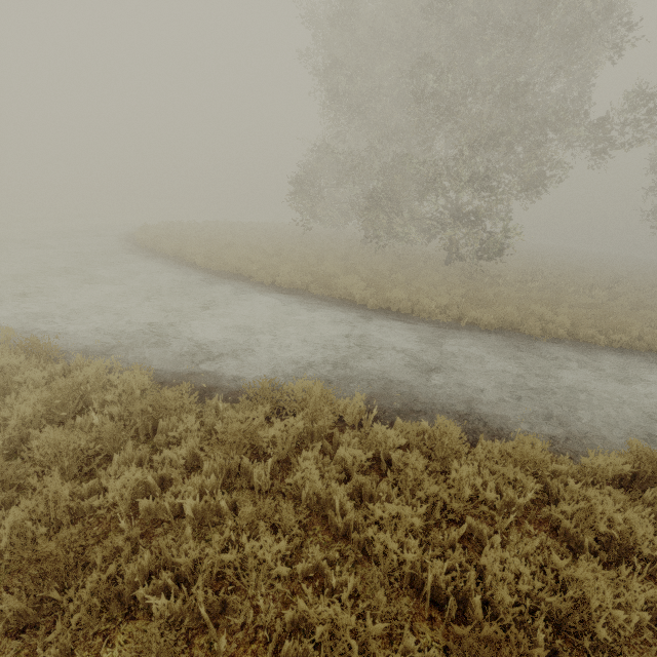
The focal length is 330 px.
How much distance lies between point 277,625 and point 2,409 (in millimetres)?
4552

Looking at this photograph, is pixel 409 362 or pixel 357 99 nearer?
pixel 409 362

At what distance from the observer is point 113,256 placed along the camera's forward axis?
15.4 m

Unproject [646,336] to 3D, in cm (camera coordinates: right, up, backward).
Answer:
(1046, -25, -1081)

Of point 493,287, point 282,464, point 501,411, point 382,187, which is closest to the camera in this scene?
point 282,464

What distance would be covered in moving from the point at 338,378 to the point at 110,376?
13.1ft

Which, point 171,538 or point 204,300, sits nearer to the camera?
point 171,538

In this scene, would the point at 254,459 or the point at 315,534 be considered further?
the point at 254,459

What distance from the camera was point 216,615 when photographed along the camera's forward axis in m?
2.79

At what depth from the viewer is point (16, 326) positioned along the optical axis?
299 inches

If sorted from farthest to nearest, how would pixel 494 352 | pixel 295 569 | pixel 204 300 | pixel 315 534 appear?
pixel 204 300 > pixel 494 352 > pixel 315 534 > pixel 295 569

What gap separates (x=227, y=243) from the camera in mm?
17906

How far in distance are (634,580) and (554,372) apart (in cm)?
647

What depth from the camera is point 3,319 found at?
25.9ft

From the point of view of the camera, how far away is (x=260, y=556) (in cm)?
283

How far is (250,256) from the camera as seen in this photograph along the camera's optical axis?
1523 cm

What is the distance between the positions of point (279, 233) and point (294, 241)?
12.5 ft

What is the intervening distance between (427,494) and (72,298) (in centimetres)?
1120

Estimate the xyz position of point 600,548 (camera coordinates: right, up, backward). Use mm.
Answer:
(3098, -2512, -3748)

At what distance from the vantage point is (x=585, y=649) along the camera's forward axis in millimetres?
2838

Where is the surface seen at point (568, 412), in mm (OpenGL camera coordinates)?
(4794, -1673, -6570)

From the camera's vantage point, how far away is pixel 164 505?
348 centimetres
